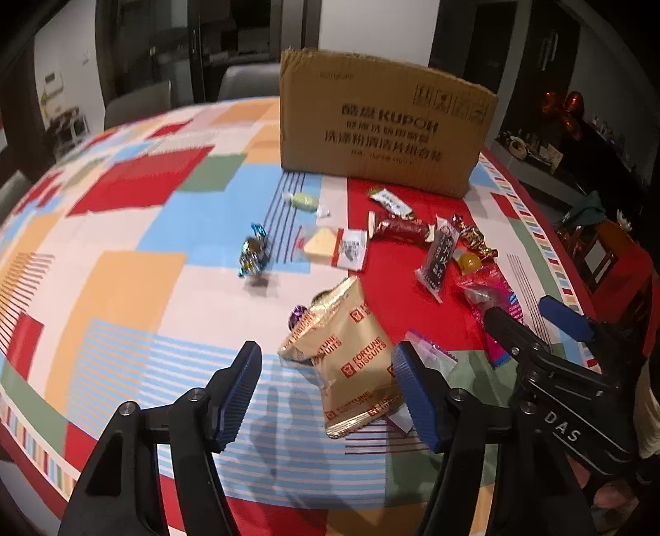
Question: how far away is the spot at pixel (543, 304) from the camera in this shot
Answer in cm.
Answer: 15.2cm

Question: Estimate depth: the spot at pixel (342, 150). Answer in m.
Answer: 0.258m

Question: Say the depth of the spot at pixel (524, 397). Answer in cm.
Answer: 7.6cm

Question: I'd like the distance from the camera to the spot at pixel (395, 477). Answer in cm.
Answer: 11.3cm

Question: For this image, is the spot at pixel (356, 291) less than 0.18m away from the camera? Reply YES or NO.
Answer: YES

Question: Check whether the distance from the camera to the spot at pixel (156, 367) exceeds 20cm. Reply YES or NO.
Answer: NO

